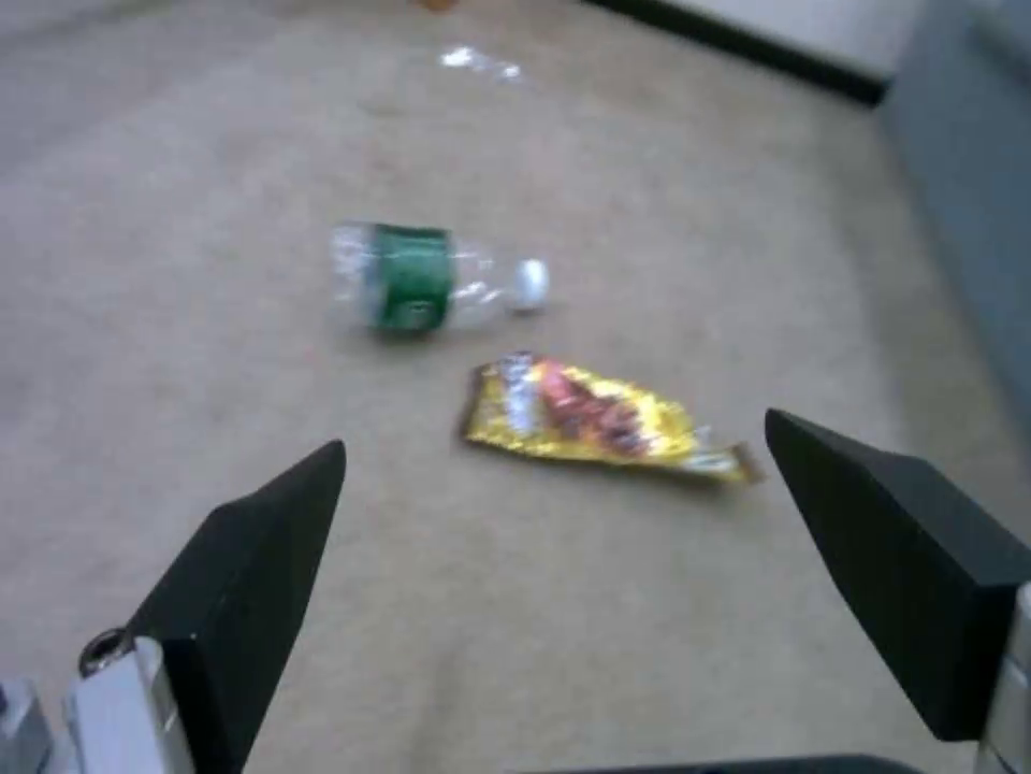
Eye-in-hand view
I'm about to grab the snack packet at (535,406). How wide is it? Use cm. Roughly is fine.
I'd put it at 6 cm.
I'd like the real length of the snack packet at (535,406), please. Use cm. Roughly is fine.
Somewhere around 20 cm.
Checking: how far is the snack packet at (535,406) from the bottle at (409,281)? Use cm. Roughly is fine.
roughly 11 cm
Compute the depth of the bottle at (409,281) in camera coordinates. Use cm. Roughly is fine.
About 38 cm.
